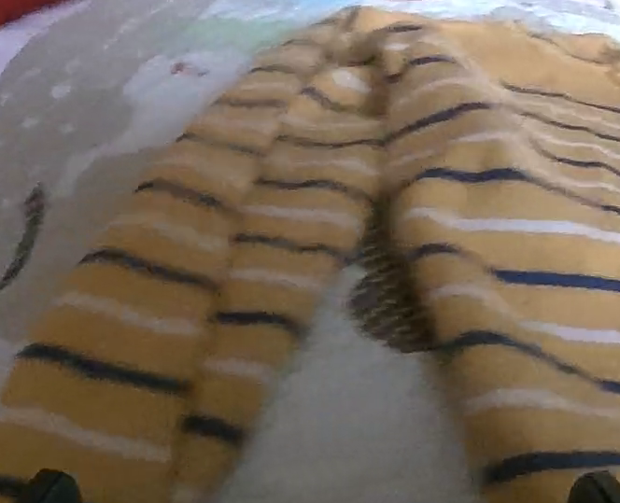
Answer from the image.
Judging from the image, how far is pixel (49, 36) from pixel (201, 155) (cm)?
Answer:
21.8 cm
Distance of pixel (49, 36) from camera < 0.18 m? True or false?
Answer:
False
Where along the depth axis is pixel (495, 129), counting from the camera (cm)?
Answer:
22.3 cm
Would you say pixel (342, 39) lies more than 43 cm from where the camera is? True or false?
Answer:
False
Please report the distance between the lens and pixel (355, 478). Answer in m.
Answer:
0.138 m
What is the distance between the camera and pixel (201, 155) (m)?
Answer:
0.216 m
